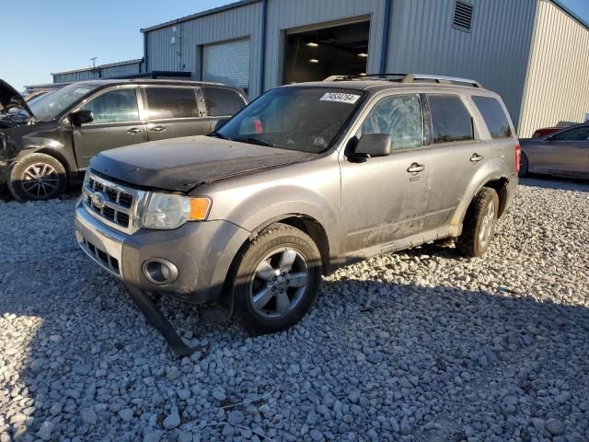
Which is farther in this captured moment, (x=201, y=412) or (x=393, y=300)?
(x=393, y=300)

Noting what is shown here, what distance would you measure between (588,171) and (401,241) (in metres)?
8.72

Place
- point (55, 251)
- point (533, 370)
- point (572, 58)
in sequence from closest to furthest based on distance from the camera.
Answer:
1. point (533, 370)
2. point (55, 251)
3. point (572, 58)

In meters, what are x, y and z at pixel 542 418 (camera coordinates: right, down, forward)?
(1.42, 1.13, 2.71)

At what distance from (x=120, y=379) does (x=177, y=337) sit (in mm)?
448

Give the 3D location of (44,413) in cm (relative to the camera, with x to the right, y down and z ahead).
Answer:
(-136, 105, 258)

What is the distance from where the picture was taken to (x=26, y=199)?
7.07 metres

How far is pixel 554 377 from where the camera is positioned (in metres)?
3.11

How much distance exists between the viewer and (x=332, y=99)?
4.18 m

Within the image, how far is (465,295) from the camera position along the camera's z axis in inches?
172

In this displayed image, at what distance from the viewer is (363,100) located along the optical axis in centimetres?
403

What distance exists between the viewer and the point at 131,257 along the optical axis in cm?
305

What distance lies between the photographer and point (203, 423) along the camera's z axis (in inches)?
102

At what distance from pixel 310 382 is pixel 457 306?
70.4 inches

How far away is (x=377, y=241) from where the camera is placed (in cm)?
414

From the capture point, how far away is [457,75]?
45.3 ft

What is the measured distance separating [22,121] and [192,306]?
16.0 ft

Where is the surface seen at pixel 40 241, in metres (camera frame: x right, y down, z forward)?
(-2.84, 0.23, 5.30)

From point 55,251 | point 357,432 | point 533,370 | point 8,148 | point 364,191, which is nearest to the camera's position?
point 357,432

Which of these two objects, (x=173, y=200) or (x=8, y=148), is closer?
(x=173, y=200)

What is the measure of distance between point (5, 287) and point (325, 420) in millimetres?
3036

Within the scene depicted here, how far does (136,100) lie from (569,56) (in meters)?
17.0
